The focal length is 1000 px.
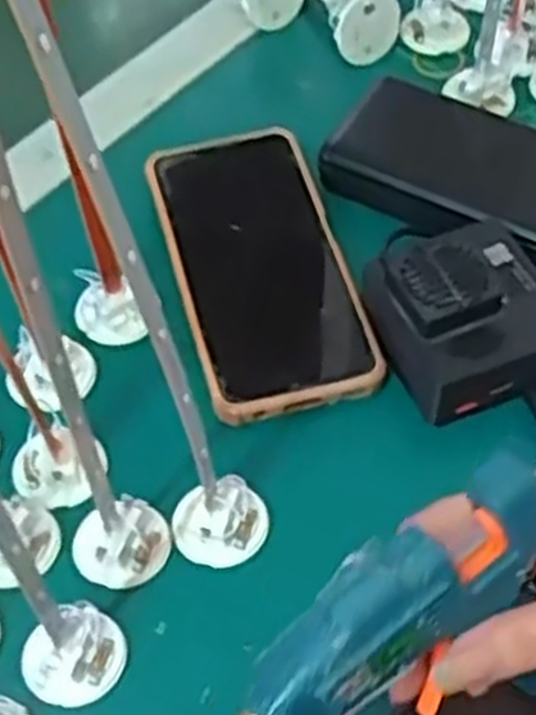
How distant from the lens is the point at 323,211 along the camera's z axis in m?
0.51

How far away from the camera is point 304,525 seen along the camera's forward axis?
42.0 cm

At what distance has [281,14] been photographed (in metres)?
0.60

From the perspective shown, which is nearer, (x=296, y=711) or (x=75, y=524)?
(x=296, y=711)

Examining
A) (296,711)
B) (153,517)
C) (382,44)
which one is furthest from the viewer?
(382,44)

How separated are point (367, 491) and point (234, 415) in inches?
2.63

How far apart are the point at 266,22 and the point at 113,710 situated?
15.72 inches

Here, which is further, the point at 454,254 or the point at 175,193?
the point at 175,193

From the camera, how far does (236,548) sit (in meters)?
0.40

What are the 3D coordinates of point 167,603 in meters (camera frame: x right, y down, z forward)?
(-0.040, 0.098, 0.393)

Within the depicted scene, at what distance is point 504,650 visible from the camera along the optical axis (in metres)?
0.30

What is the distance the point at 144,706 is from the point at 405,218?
27.0 cm

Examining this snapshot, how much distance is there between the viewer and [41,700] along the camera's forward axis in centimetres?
36.8

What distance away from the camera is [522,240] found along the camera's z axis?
0.48 meters

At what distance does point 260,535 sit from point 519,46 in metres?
0.32

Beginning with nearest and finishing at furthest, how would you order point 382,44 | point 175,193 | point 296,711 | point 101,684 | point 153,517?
point 296,711 → point 101,684 → point 153,517 → point 175,193 → point 382,44

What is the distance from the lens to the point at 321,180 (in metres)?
0.52

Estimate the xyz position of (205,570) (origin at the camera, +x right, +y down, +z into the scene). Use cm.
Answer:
(-2.5, 8.6, 40.0)

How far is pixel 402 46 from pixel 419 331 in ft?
0.76

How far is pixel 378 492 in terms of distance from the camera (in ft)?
1.41

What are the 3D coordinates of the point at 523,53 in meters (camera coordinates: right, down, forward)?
(0.141, -0.165, 0.571)

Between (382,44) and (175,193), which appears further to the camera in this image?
(382,44)
